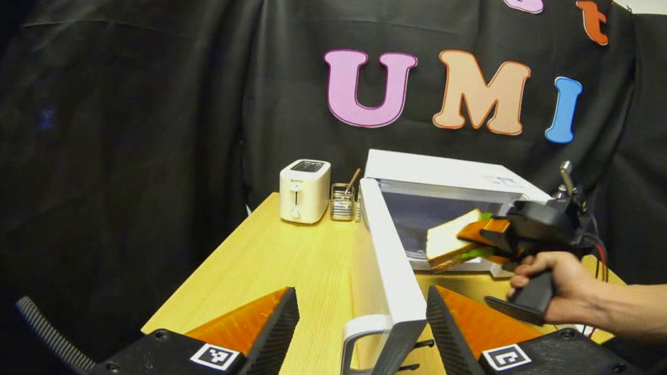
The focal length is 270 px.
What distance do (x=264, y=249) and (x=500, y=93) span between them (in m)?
0.895

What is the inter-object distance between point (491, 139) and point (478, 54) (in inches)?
13.47

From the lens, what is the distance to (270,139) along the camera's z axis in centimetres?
89.6

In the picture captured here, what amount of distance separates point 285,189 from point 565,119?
1021mm

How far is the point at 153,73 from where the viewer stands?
0.455 metres

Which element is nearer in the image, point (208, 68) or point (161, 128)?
point (161, 128)

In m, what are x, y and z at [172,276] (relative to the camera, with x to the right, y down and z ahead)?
(-0.446, 0.275, 0.589)

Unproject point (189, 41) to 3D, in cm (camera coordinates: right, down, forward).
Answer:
(-39.9, -42.4, 52.6)

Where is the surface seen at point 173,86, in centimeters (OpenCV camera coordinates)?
(-41.3, -27.6, 53.2)

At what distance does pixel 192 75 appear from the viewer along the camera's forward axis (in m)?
0.584

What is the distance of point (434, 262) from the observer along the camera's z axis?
13.77 inches

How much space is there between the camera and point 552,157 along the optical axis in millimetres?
727

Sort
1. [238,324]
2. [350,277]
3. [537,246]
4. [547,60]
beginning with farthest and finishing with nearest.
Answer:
[547,60], [350,277], [537,246], [238,324]

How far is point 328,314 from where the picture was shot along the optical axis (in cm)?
41.5

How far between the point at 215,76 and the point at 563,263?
905mm

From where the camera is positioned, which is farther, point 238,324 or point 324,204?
point 324,204

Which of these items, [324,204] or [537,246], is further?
[324,204]

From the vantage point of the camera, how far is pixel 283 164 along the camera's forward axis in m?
0.924

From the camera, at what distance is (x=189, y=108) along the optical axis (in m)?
0.608

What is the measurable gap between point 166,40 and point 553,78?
1.236 meters

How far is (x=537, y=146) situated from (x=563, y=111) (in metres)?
0.203

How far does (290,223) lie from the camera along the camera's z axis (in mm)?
722

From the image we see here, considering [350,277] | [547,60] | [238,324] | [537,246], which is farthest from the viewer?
[547,60]
